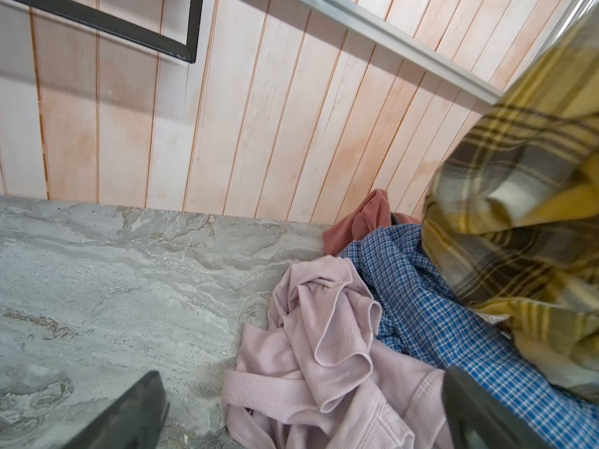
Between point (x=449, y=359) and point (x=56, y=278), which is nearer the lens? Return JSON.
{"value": "point (x=449, y=359)"}
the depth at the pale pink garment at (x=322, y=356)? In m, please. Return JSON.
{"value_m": 0.268}
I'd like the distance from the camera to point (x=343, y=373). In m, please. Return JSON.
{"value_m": 0.255}
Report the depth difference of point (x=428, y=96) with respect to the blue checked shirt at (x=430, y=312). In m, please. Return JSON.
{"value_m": 0.377}
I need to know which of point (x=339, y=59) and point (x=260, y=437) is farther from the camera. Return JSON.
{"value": "point (x=339, y=59)"}
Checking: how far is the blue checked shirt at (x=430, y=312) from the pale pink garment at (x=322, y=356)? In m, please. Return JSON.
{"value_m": 0.106}
